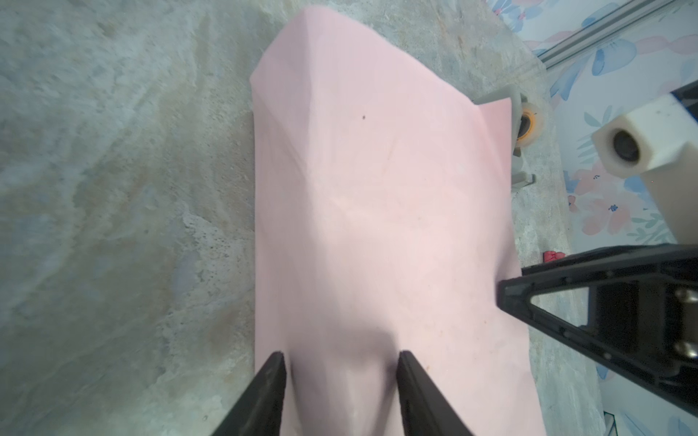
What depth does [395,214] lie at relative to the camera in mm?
98

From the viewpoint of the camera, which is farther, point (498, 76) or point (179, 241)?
point (498, 76)

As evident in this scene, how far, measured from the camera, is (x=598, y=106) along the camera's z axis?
0.53 meters

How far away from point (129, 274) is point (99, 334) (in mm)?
24

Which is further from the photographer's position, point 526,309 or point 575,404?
point 575,404

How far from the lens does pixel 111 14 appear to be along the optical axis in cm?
12.0

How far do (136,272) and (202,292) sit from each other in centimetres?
2.9

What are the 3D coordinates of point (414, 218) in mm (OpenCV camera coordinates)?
(31, -2, 105)

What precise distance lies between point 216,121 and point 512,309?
19.8cm

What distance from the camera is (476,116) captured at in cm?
16.0

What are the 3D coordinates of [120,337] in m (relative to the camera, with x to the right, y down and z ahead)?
(-0.098, 0.047, 0.107)

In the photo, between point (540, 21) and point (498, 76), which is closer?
point (498, 76)

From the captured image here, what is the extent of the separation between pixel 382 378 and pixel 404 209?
6.0 cm

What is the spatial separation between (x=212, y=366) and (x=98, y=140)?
11.4 centimetres

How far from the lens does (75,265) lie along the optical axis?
0.10 meters

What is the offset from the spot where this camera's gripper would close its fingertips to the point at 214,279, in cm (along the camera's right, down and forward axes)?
(-6.8, -2.3, 3.6)

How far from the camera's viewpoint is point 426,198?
0.11 m

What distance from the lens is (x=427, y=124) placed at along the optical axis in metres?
0.12

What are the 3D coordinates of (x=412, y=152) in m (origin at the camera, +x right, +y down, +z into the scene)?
(0.031, -0.029, 0.109)

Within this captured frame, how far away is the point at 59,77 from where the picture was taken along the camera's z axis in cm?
10.7

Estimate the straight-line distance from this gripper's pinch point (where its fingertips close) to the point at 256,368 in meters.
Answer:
0.07

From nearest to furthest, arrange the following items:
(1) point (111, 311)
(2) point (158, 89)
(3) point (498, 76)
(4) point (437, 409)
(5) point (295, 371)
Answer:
(4) point (437, 409)
(5) point (295, 371)
(1) point (111, 311)
(2) point (158, 89)
(3) point (498, 76)

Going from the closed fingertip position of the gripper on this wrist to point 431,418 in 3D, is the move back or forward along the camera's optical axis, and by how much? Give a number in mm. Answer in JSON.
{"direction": "back", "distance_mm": 32}

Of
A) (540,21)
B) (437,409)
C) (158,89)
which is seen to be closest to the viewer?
(437,409)

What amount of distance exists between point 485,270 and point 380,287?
8.4cm

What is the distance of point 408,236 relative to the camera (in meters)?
0.10

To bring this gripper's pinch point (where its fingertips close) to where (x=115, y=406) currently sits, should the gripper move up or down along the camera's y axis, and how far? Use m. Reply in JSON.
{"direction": "down", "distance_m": 0.022}
